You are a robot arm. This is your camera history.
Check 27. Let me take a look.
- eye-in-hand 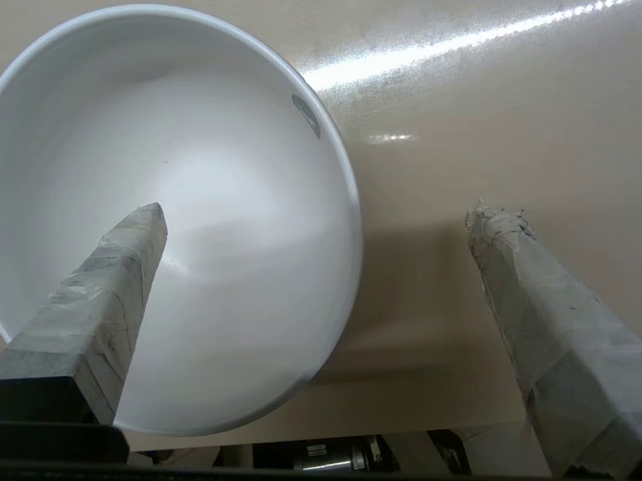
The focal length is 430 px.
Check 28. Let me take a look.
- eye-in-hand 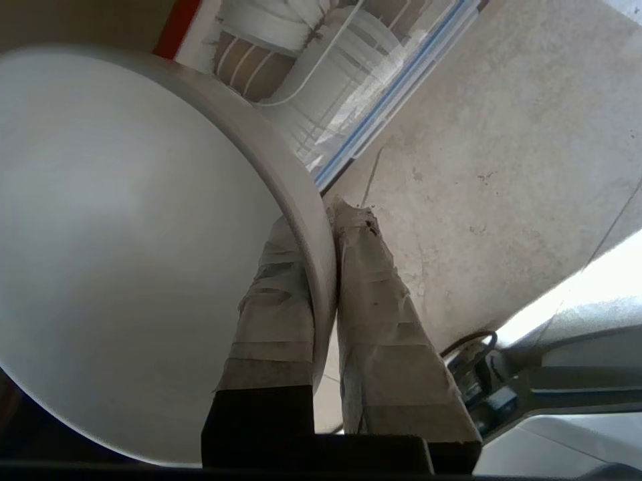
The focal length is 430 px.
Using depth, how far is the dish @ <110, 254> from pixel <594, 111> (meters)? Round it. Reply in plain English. Looks like 0.62 m.
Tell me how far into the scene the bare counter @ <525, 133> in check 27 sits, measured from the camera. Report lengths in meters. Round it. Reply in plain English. 0.16 m, roughly.
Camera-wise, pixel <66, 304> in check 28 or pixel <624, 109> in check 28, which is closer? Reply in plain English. Pixel <66, 304> in check 28 sits closer.
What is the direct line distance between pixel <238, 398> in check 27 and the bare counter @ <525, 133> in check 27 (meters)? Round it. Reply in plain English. Just about 0.13 m.
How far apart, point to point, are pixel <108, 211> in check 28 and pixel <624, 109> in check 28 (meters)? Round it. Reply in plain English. About 0.64 m apart.
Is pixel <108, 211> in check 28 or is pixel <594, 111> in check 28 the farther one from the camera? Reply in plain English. That's pixel <594, 111> in check 28.
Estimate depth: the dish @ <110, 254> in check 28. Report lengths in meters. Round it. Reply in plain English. 0.14 m or so.
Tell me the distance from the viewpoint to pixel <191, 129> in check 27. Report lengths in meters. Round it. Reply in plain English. I'd say 0.15 m.
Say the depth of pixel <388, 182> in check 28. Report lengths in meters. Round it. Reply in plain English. About 0.69 m from the camera.
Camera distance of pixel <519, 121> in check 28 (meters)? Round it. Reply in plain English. It's roughly 0.60 m from the lens.
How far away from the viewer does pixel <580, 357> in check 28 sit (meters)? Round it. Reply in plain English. 0.59 m from the camera.
